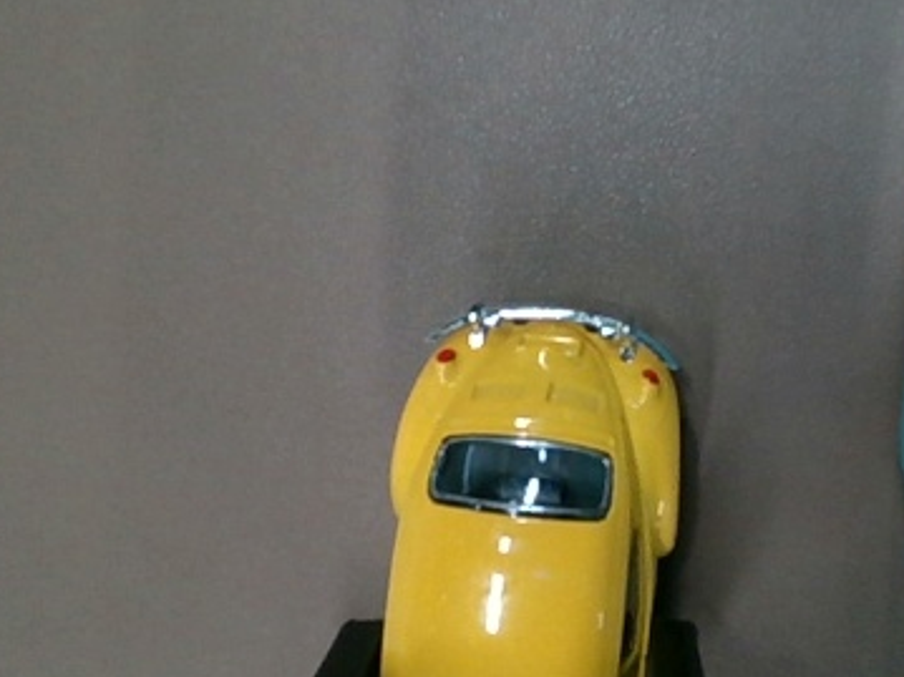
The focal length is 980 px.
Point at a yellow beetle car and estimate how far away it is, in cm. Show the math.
Pixel: (537, 441)
Opposite edges: (388, 598), (649, 618)
Size in the image = √((649 - 388)² + (618 - 598)²) = 262 px
Physical size ≈ 3.8 cm
Depth = focal length · physical size / size in the image = 980 · 3.8 / 262 = 14.2 cm
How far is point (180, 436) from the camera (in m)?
0.178
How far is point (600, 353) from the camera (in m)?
0.152
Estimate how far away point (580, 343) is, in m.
0.151
